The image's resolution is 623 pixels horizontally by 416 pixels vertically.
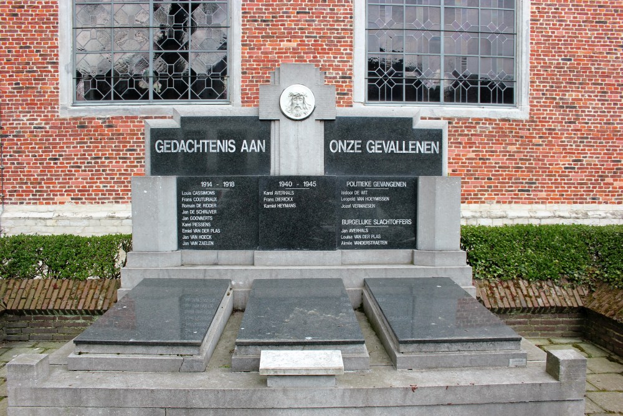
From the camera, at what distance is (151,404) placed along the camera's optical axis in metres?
2.79

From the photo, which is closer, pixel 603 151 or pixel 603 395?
pixel 603 395

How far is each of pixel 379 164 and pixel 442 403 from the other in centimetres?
287

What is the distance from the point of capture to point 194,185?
16.3ft

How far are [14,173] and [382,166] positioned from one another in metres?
7.34

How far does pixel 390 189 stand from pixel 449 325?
2.03m

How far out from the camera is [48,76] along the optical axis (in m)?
8.28

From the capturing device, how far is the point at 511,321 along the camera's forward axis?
18.4 feet

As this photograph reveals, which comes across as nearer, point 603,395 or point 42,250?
point 603,395

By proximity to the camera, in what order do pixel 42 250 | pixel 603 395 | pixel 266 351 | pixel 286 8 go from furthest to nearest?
pixel 286 8, pixel 42 250, pixel 603 395, pixel 266 351

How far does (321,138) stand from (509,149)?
212 inches

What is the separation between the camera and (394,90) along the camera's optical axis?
28.7ft

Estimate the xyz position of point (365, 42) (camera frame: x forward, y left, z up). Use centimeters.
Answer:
(849, -107, 328)

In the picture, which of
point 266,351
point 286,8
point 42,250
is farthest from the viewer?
point 286,8

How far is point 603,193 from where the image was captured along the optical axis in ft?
28.7

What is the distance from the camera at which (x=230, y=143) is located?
498 cm

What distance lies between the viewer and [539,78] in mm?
8625

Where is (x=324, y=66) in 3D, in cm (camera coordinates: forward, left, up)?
(838, -25, 277)

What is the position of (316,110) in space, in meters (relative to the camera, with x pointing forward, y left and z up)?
(4.95, -0.06, 1.13)

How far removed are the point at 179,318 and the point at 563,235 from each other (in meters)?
5.27

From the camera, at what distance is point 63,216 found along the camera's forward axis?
8211 millimetres

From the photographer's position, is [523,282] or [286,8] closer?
[523,282]

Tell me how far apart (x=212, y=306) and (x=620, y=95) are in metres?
9.24
